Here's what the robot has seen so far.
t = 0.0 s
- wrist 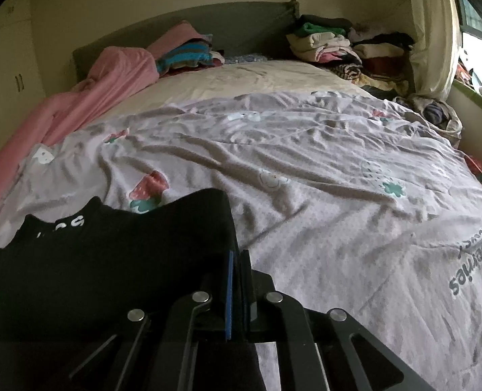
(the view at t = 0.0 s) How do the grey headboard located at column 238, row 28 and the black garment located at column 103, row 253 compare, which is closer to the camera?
black garment
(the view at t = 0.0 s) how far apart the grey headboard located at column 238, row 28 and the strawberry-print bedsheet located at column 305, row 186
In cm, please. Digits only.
172.6
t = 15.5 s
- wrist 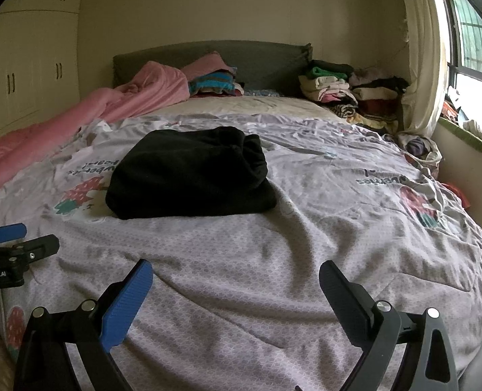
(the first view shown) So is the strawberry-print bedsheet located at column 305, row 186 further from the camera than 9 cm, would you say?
yes
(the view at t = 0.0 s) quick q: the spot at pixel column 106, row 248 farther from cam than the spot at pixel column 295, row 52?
no
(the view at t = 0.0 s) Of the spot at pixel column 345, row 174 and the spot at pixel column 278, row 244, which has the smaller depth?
spot at pixel column 278, row 244
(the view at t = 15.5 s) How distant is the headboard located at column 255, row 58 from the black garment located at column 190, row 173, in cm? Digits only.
199.5
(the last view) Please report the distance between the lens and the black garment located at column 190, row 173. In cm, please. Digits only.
21.2
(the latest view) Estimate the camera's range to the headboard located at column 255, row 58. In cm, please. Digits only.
169.8
